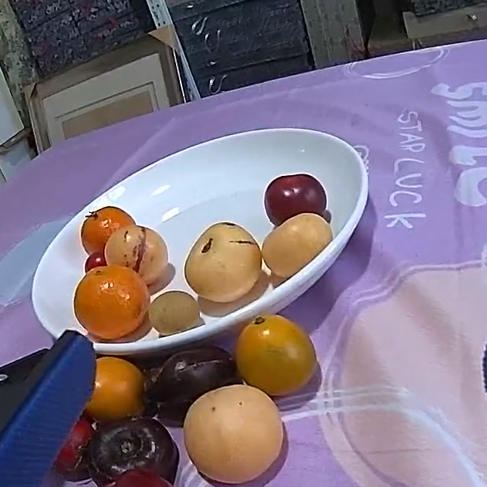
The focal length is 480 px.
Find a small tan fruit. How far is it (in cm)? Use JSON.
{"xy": [134, 247], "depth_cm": 29.7}
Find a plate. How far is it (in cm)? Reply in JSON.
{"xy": [207, 184], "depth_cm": 42.6}
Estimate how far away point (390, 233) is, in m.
0.308
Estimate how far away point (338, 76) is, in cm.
63.4
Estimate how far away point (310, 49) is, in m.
1.382
